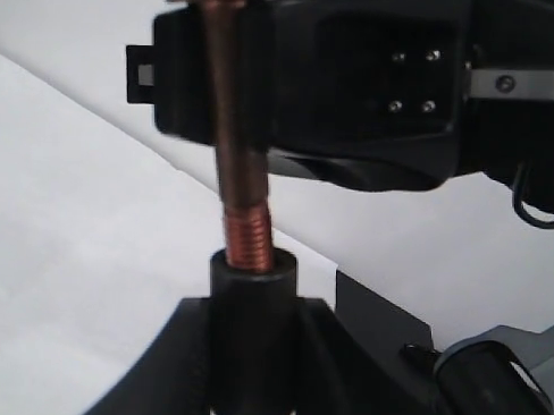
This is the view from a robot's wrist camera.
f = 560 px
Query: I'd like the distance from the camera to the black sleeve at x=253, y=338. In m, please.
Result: approximately 0.102 m
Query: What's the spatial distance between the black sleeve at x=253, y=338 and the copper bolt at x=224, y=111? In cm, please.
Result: approximately 4.1 cm
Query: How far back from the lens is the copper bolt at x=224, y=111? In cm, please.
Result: approximately 9.4 cm
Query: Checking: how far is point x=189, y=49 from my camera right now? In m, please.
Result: approximately 0.092 m
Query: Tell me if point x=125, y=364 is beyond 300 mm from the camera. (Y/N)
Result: Y
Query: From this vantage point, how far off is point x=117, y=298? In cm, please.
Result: approximately 49.9 cm
